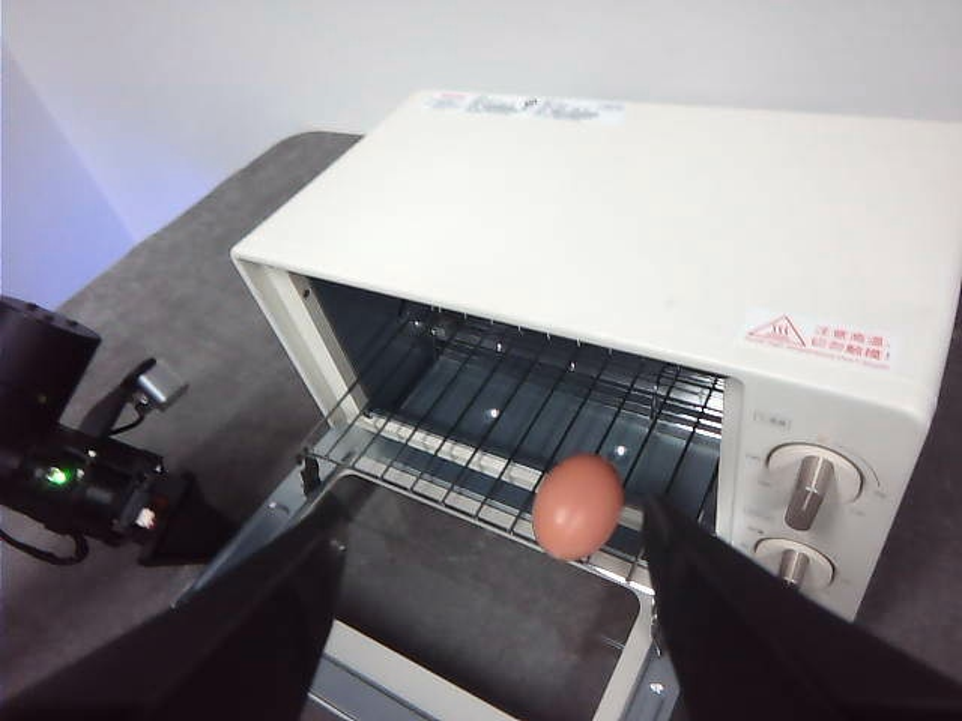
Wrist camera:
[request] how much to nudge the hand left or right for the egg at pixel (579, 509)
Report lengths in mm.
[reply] right by 43 millimeters
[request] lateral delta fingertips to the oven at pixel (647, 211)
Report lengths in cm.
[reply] right by 7.8 centimeters
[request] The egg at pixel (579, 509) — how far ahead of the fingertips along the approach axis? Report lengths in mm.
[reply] around 183 millimeters
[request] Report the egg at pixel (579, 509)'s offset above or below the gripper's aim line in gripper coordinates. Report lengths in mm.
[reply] down by 121 millimeters
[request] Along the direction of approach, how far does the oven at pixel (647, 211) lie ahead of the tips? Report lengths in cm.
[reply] around 24.4 centimeters
